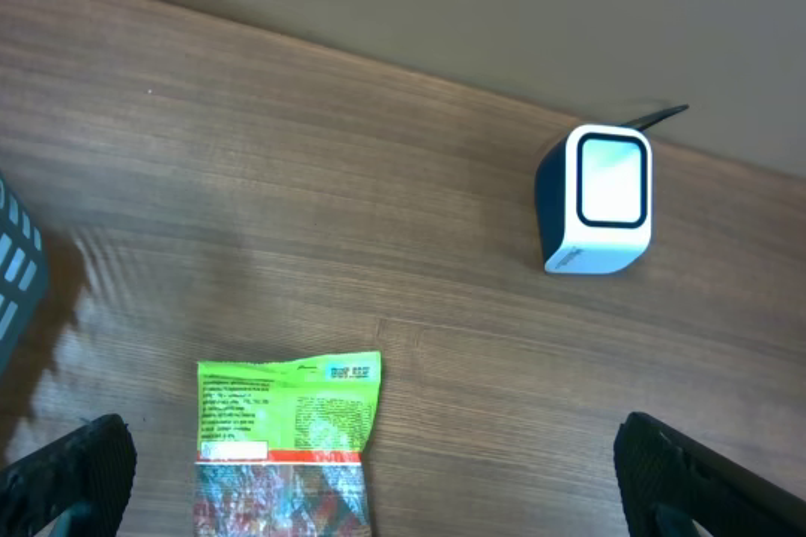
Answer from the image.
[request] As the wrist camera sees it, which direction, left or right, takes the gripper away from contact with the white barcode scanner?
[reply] left
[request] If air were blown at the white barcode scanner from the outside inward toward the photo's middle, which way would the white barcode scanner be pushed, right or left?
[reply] left
